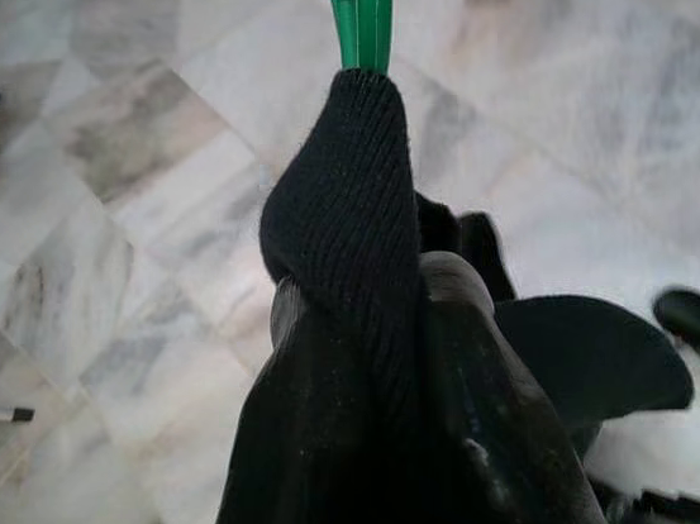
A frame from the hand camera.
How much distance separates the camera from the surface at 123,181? I'd say 101.0 centimetres.
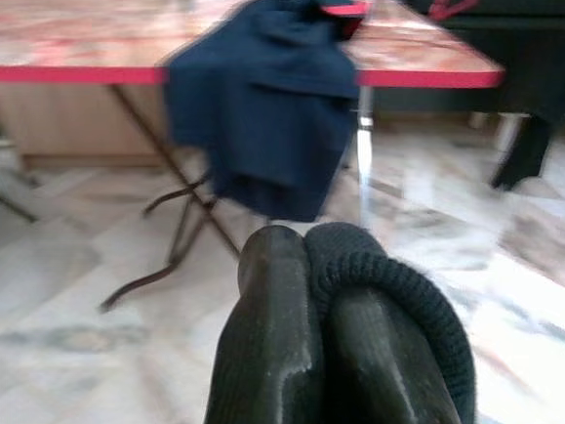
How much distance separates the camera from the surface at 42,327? I'd say 93.8 centimetres.
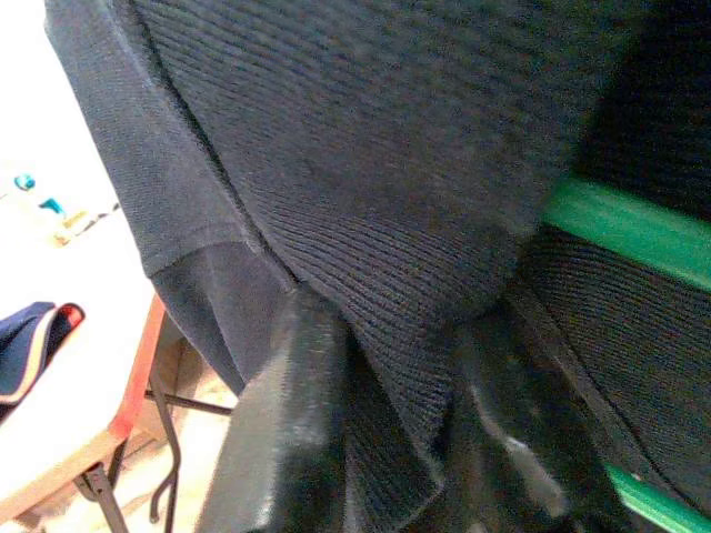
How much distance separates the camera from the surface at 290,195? I'd say 7.4 centimetres.
